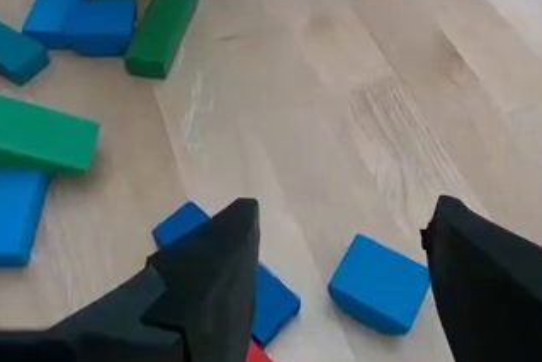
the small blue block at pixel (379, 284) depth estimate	23.6 cm
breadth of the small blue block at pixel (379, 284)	3.7 cm
